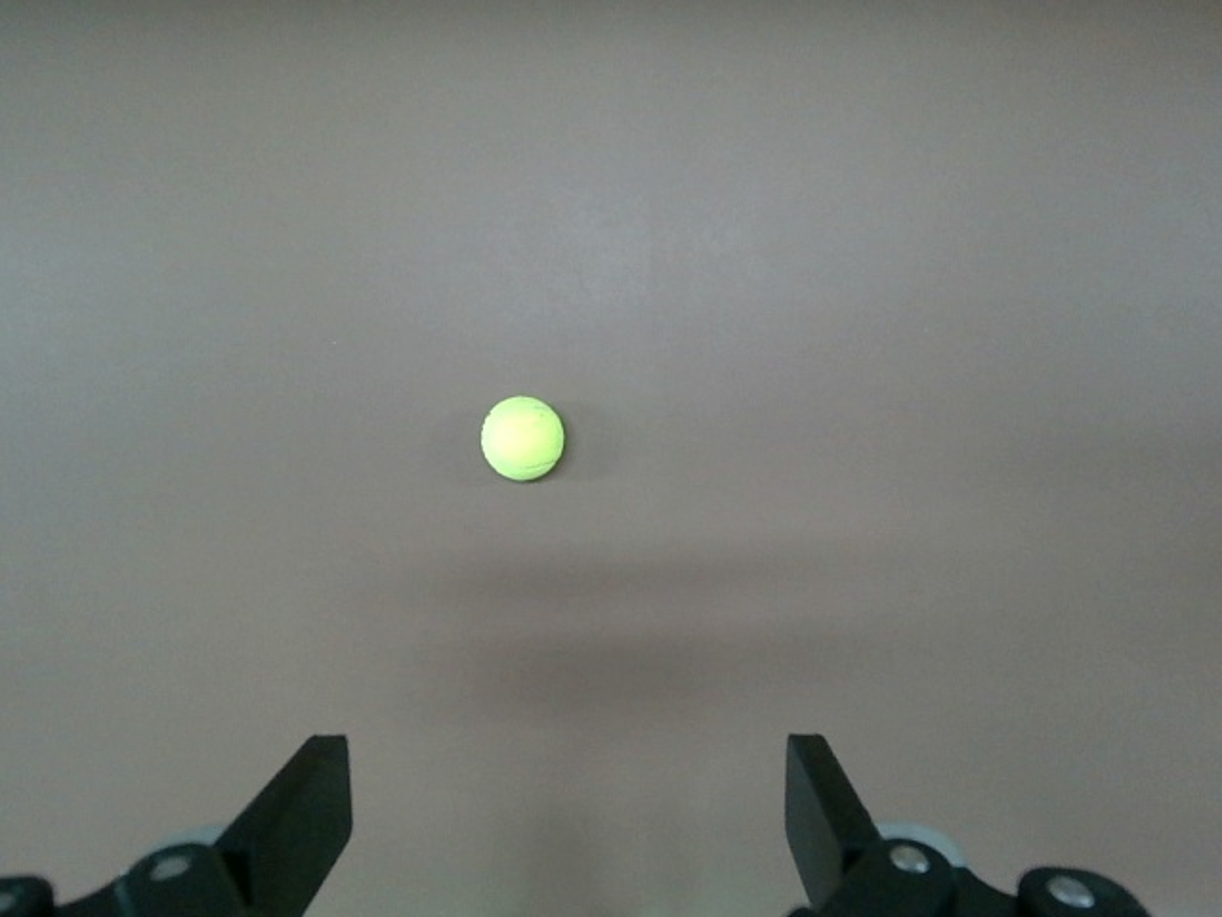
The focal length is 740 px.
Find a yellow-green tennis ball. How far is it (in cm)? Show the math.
Position in the image: (524, 430)
Endpoints: (493, 408), (552, 467)
Size in the image = √((552 - 493)² + (467 - 408)²) = 83 px
Physical size ≈ 6.7 cm
Distance from the camera = focal length × physical size / size in the image = 740 × 6.7 / 83 = 59.7 cm
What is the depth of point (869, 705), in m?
0.64
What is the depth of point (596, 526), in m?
0.63
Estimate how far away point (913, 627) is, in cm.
63.4
